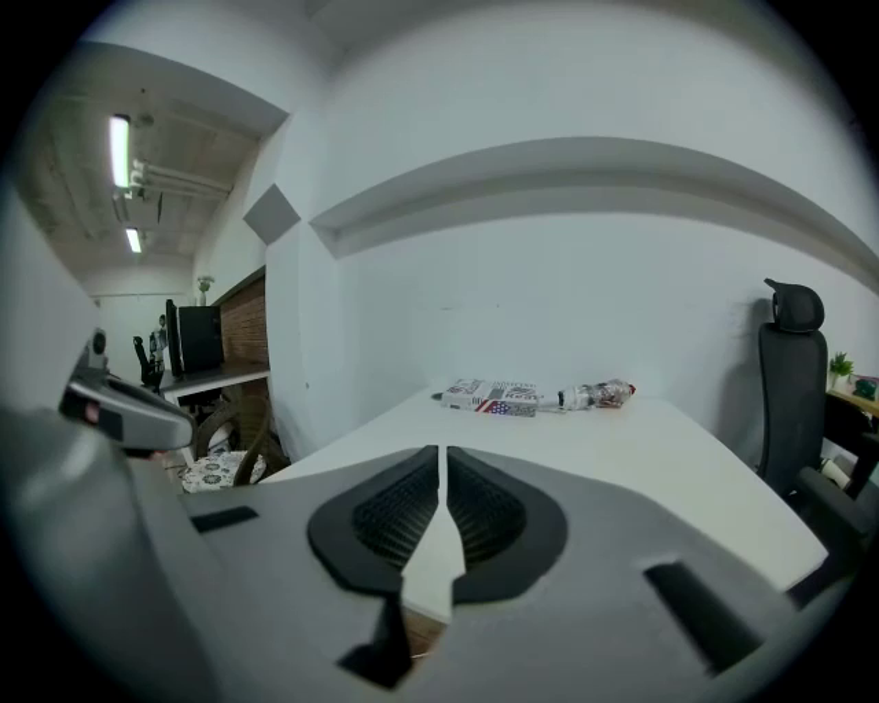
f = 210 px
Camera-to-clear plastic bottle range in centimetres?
~45.7 centimetres
